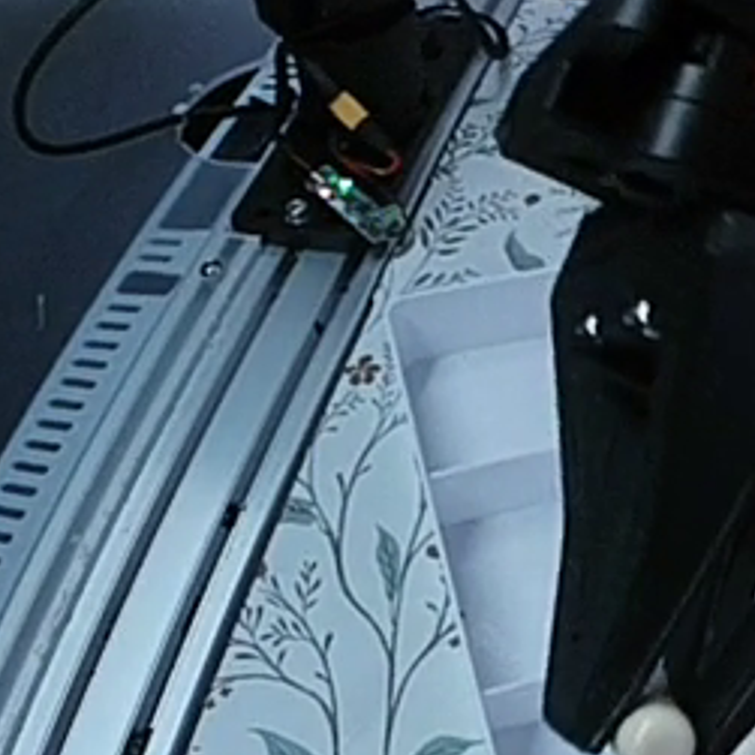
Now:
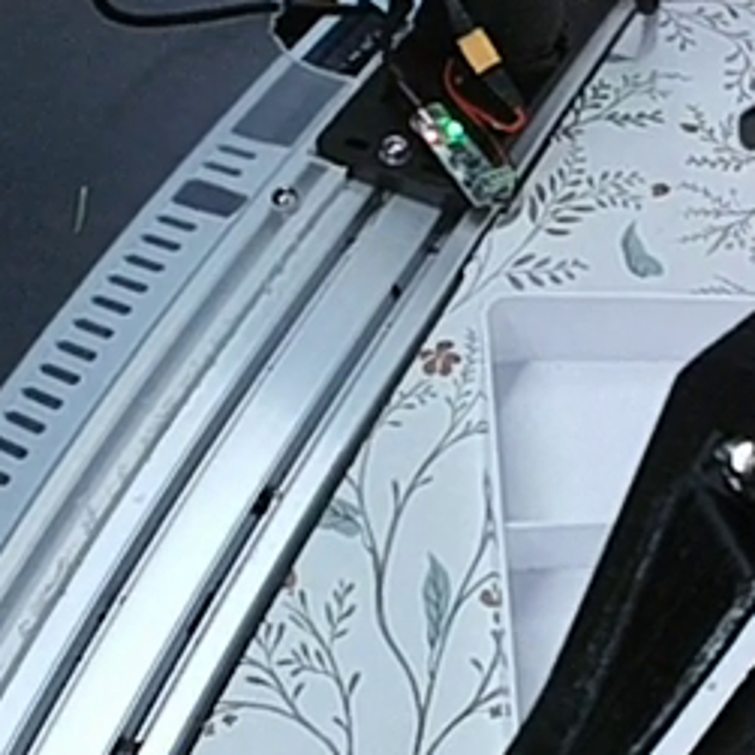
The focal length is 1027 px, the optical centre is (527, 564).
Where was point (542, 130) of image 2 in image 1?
[423, 173]
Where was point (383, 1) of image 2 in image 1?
[270, 97]
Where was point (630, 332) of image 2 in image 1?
[516, 312]
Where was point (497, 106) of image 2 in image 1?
[374, 154]
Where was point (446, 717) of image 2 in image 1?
[412, 654]
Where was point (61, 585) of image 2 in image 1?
[67, 610]
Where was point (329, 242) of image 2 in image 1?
[255, 298]
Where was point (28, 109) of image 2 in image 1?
out of view
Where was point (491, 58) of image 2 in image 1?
[360, 114]
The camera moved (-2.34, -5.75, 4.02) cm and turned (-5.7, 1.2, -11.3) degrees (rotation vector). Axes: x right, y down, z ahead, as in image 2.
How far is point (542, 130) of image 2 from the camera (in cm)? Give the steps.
Match in image 1: (423, 173)
Lens distortion: too large to triangulate
Depth by eye ≈ 40.3 cm
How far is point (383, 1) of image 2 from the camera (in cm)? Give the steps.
Match in image 1: (270, 97)
Lens distortion: too large to triangulate
Depth by eye ≈ 43.4 cm
